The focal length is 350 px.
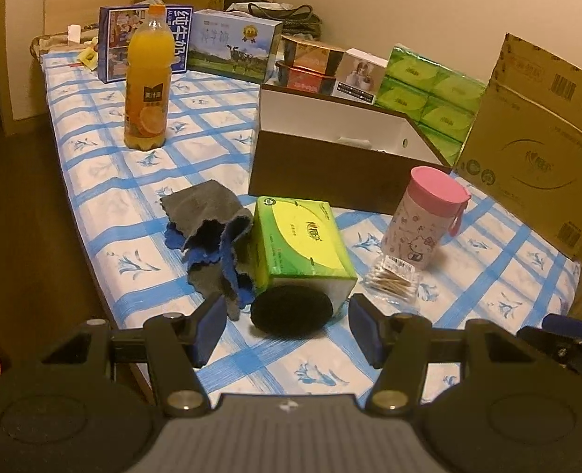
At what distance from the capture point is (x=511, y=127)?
677 millimetres

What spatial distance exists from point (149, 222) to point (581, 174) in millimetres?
861

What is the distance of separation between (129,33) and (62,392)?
3.379 feet

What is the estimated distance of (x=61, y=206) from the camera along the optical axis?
3.683 feet

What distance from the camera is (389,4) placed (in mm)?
1302

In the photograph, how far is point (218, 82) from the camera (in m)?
0.975

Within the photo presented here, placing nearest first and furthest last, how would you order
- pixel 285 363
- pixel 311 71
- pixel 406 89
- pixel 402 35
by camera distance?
pixel 285 363 → pixel 406 89 → pixel 311 71 → pixel 402 35

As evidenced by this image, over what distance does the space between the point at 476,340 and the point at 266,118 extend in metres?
0.713

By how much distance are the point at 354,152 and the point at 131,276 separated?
14.53 inches

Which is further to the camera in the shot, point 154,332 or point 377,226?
point 377,226

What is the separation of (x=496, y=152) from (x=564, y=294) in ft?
1.253

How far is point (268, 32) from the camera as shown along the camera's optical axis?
36.52 inches

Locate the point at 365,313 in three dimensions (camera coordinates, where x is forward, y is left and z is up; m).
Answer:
(0.116, -0.026, -0.027)

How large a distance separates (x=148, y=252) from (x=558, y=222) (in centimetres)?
84.8

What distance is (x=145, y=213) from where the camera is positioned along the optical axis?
0.480 meters

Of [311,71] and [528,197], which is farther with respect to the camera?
[311,71]

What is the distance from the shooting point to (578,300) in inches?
38.24

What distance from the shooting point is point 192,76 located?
39.03 inches

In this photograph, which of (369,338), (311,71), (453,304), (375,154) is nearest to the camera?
(369,338)

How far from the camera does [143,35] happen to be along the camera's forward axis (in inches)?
19.30

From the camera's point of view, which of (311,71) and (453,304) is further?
(311,71)

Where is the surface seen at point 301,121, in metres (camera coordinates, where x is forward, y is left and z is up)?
(0.739, -0.024, 0.251)

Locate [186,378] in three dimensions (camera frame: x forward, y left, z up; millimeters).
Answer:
(68, 22, -30)
